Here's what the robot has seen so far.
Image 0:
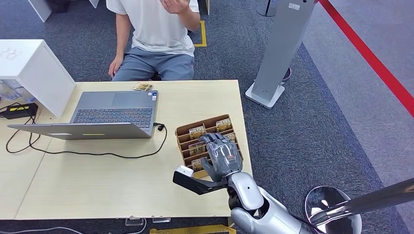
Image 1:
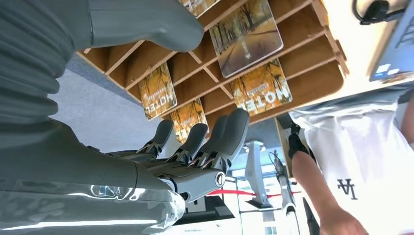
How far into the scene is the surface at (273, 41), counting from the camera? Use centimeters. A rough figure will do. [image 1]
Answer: 17 cm
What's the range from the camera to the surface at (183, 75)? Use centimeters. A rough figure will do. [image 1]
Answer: 23 cm
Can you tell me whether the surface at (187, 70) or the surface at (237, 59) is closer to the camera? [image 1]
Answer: the surface at (237, 59)
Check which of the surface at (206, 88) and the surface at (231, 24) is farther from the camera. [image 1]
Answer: the surface at (206, 88)
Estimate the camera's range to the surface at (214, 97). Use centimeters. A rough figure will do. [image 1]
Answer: 25 cm
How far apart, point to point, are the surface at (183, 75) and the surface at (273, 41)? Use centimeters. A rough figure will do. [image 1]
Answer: 10 cm
